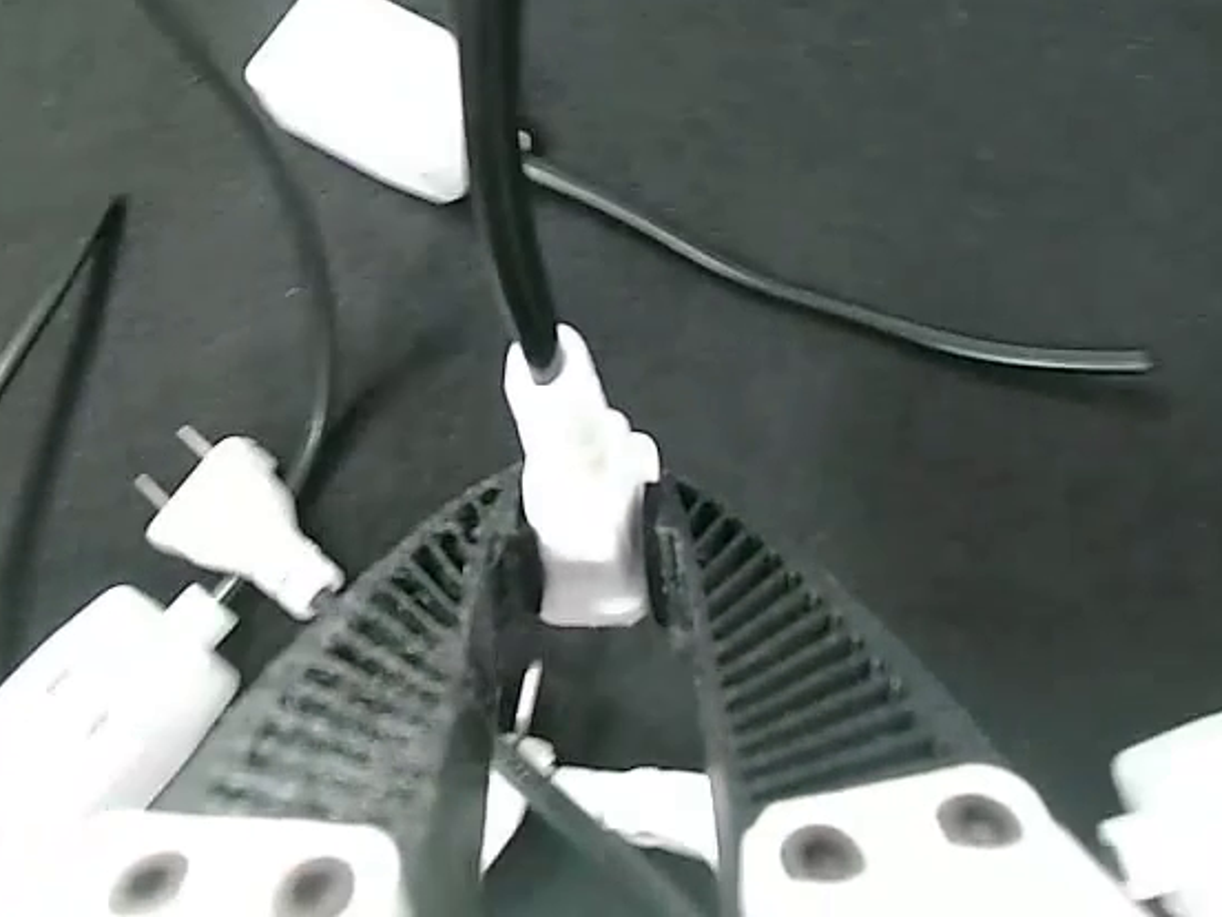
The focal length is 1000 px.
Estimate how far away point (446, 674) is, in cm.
9.4
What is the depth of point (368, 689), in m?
0.09
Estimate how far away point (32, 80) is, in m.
0.25
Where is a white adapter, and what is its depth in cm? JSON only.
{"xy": [102, 716], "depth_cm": 17.8}
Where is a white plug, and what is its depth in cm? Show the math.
Location: (229, 519)
Endpoints: (219, 572), (274, 461)
Apparent size = √((274 − 219)² + (572 − 461)²) = 124 px
Physical size ≈ 2.4 cm
Distance from the camera = focal length × physical size / apparent size = 1000 × 2.4 / 124 = 19.4 cm
